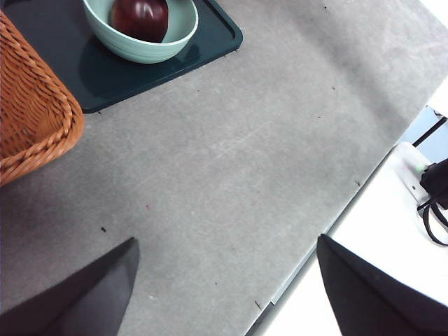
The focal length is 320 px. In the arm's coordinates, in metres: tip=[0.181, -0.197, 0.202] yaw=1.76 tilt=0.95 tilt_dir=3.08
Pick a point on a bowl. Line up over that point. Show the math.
Bowl: at (129, 48)
Going straight down, the gripper lands at: (158, 309)
Error right in the image ≈ -0.065 m
Error up in the image ≈ 0.229 m
Image right, in the arm's axes = (cos(yaw), sin(yaw)) = (cos(1.76), sin(1.76)) = (-0.188, 0.982)
Image up, in the arm's axes = (-sin(yaw), cos(yaw)) = (-0.982, -0.188)
Move = error right × image right + error up × image up = -0.065 × (-0.188, 0.982) + 0.229 × (-0.982, -0.188) = (-0.213, -0.107) m
Goal = tip + move = (0.181, -0.197) + (-0.213, -0.107) = (-0.032, -0.304) m
Length of the move = √((-0.213)² + (-0.107)²) = 0.238 m
Lined up already (within 0.02 m)? 0.238 ≥ 0.02, so no
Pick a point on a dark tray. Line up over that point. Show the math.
Dark tray: at (100, 78)
Going straight down, the gripper lands at: (158, 309)
Error right in the image ≈ -0.090 m
Error up in the image ≈ 0.219 m
Image right, in the arm's axes = (cos(yaw), sin(yaw)) = (cos(1.76), sin(1.76)) = (-0.188, 0.982)
Image up, in the arm's axes = (-sin(yaw), cos(yaw)) = (-0.982, -0.188)
Move = error right × image right + error up × image up = -0.090 × (-0.188, 0.982) + 0.219 × (-0.982, -0.188) = (-0.198, -0.130) m
Goal = tip + move = (0.181, -0.197) + (-0.198, -0.130) = (-0.017, -0.327) m
Length of the move = √((-0.198)² + (-0.130)²) = 0.237 m
Lined up already (within 0.02 m)? 0.237 ≥ 0.02, so no
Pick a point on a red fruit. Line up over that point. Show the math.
Red fruit: at (141, 19)
Going straight down, the gripper lands at: (158, 309)
Error right in the image ≈ -0.061 m
Error up in the image ≈ 0.267 m
Image right, in the arm's axes = (cos(yaw), sin(yaw)) = (cos(1.76), sin(1.76)) = (-0.188, 0.982)
Image up, in the arm's axes = (-sin(yaw), cos(yaw)) = (-0.982, -0.188)
Move = error right × image right + error up × image up = -0.061 × (-0.188, 0.982) + 0.267 × (-0.982, -0.188) = (-0.251, -0.110) m
Goal = tip + move = (0.181, -0.197) + (-0.251, -0.110) = (-0.070, -0.307) m
Length of the move = √((-0.251)² + (-0.110)²) = 0.274 m
Lined up already (within 0.02 m)? 0.274 ≥ 0.02, so no
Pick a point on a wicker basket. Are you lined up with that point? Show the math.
Wicker basket: at (40, 115)
Going straight down, the gripper lands at: (158, 309)
Error right in the image ≈ -0.121 m
Error up in the image ≈ 0.135 m
Image right, in the arm's axes = (cos(yaw), sin(yaw)) = (cos(1.76), sin(1.76)) = (-0.188, 0.982)
Image up, in the arm's axes = (-sin(yaw), cos(yaw)) = (-0.982, -0.188)
Move = error right × image right + error up × image up = -0.121 × (-0.188, 0.982) + 0.135 × (-0.982, -0.188) = (-0.110, -0.144) m
Goal = tip + move = (0.181, -0.197) + (-0.110, -0.144) = (0.071, -0.341) m
Length of the move = √((-0.110)² + (-0.144)²) = 0.181 m
Lined up (within 0.02 m)? 0.181 ≥ 0.02, so no
